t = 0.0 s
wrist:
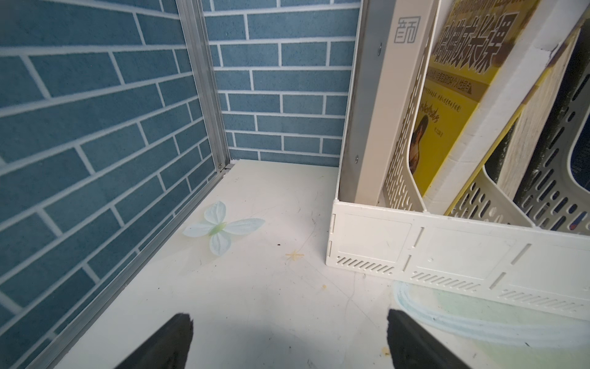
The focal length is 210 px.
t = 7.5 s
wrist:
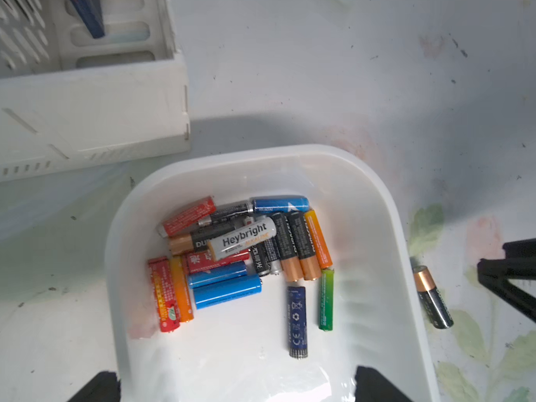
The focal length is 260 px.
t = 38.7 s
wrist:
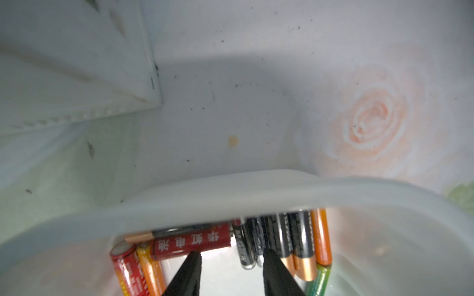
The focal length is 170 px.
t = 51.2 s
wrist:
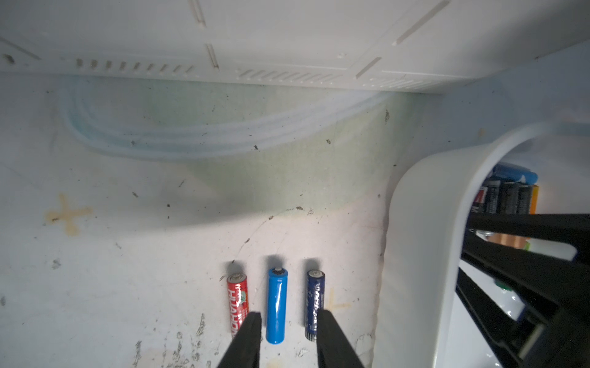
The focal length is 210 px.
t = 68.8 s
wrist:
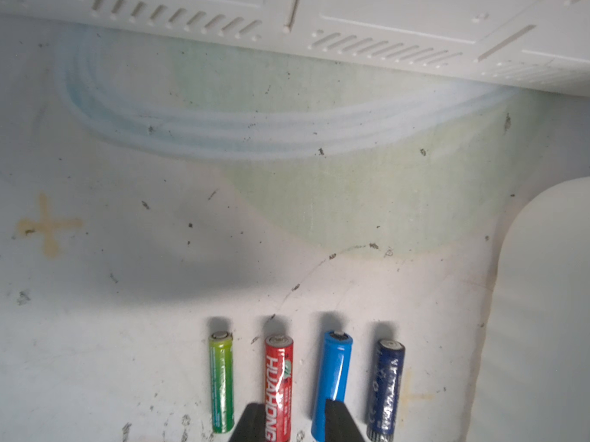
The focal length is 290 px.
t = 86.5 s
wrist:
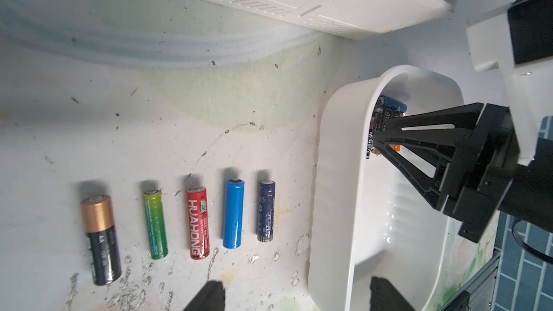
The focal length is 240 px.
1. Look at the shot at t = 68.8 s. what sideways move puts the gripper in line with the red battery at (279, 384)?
7 millimeters to the left.
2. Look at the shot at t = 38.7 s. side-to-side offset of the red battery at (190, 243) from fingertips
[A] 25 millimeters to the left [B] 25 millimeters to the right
A
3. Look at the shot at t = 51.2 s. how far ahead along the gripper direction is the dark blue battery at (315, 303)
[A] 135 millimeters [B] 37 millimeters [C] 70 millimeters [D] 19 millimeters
B
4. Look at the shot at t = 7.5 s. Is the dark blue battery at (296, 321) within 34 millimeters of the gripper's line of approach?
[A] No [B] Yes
A
